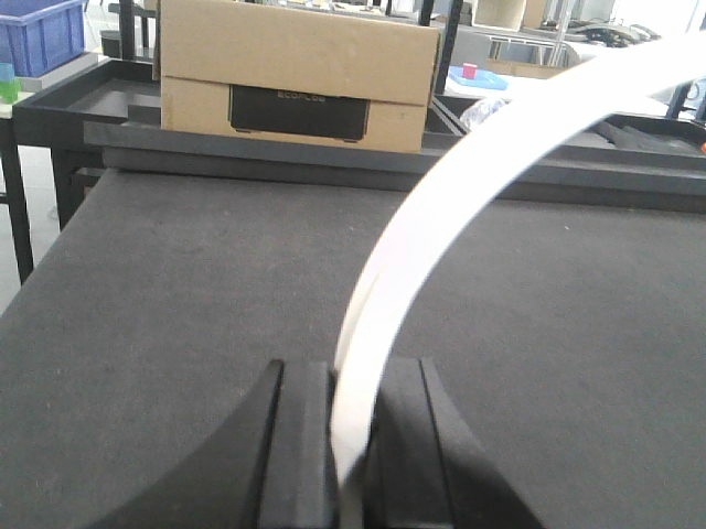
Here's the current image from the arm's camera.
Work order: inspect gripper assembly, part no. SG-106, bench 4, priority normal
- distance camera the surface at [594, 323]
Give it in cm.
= 70.3
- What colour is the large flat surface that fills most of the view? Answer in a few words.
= Dark grey
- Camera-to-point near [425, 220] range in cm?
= 9.1
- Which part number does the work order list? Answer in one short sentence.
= The work order lists part number SG-106.
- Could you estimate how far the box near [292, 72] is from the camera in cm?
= 89.9
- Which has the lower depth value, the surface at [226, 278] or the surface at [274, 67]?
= surface at [226, 278]
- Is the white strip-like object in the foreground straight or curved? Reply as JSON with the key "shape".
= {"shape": "curved"}
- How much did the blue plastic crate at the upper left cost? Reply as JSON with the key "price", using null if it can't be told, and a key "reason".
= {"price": null, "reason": "The photo does not show what the crate cost."}
